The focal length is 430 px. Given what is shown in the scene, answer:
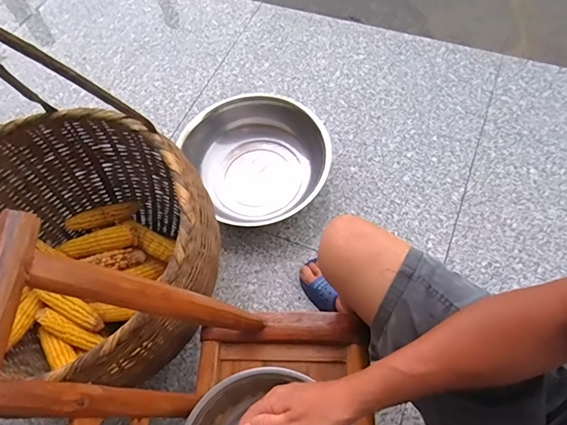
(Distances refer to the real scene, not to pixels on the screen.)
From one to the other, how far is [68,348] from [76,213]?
312 mm

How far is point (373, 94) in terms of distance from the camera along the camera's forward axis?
126.2 cm

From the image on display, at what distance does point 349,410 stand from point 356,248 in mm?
176

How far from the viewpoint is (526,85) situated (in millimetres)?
1239

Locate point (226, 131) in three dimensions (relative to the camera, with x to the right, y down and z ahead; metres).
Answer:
(-0.146, -0.208, 1.110)

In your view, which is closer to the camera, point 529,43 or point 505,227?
point 505,227

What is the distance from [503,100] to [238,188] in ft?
2.557

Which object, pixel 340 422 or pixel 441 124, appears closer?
pixel 340 422

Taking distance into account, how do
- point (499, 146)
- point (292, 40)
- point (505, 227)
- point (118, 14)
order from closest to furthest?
point (505, 227) < point (499, 146) < point (292, 40) < point (118, 14)

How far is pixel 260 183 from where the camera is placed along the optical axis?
3.745ft

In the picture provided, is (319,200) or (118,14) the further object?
(118,14)

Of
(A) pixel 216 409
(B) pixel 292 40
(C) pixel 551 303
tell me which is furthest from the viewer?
(B) pixel 292 40

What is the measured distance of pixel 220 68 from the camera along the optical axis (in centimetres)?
136.6

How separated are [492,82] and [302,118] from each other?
59.1 centimetres

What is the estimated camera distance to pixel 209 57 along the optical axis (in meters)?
1.395

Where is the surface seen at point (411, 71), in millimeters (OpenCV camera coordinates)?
(385, -422, 1298)

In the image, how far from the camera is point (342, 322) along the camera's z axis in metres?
0.632

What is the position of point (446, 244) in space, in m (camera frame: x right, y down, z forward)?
(0.385, 0.076, 1.022)

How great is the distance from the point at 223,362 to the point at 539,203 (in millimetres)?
852

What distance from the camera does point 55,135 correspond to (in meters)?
0.898

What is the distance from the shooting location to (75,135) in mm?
909

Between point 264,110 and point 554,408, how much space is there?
34.83 inches

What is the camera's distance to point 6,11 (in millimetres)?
1645
